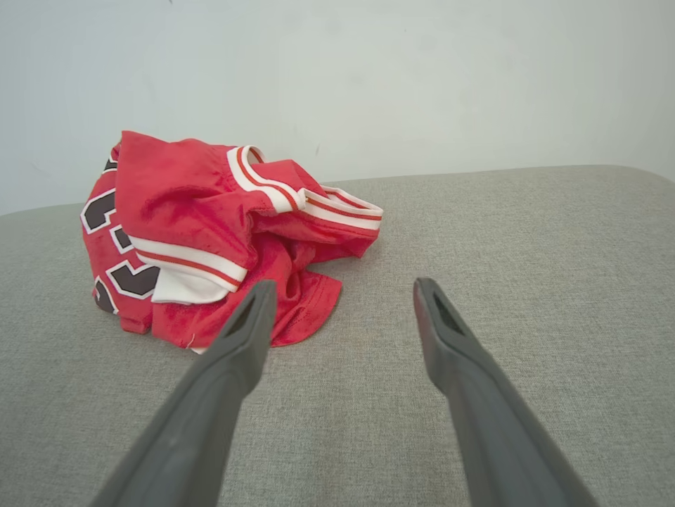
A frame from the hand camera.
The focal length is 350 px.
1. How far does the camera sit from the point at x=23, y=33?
58.8 centimeters
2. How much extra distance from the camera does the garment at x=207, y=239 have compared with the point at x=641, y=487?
7.5 centimeters
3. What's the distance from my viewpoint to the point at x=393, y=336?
22.3 centimeters
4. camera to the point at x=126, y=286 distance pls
23.8 centimeters
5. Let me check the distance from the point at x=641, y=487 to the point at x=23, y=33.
92.6 centimeters
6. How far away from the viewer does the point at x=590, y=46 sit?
49.0 centimeters
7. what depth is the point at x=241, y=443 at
18.5 centimeters
